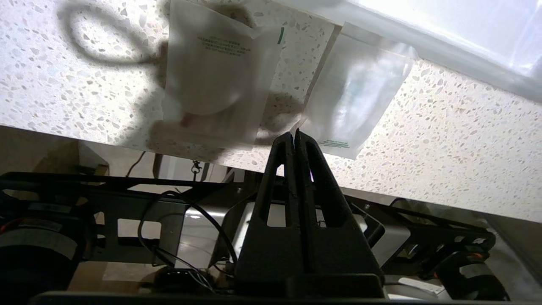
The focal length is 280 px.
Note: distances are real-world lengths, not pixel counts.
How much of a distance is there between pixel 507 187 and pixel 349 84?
0.246 metres

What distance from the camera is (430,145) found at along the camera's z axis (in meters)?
0.241

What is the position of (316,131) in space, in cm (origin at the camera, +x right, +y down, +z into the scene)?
(3.3, -1.7, 19.9)

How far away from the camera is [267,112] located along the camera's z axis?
20.1cm

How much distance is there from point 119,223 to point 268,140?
266mm

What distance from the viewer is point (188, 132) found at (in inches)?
7.92

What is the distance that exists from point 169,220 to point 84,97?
0.729 feet

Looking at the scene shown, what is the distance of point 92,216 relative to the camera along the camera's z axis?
1.130ft

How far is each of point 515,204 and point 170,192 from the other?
1.345ft

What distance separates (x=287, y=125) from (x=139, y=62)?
108mm

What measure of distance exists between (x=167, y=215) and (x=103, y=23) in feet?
0.843

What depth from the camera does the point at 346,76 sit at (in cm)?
17.8

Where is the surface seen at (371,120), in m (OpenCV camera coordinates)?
(0.075, -0.026, 0.205)

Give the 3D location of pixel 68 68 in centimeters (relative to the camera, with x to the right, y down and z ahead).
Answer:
(-12.2, -5.3, 16.6)

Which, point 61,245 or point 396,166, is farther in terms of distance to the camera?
point 61,245

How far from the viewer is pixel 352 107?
19.1cm

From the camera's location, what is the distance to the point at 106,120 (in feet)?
0.624

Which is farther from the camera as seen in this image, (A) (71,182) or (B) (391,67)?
(A) (71,182)

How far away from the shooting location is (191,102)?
18.1 centimetres

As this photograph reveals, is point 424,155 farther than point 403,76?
Yes

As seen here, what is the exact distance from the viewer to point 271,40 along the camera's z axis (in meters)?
0.158

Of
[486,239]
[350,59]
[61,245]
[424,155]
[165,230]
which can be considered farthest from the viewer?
[486,239]

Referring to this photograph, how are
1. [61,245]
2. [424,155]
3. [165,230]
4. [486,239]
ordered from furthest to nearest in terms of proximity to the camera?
1. [486,239]
2. [165,230]
3. [61,245]
4. [424,155]
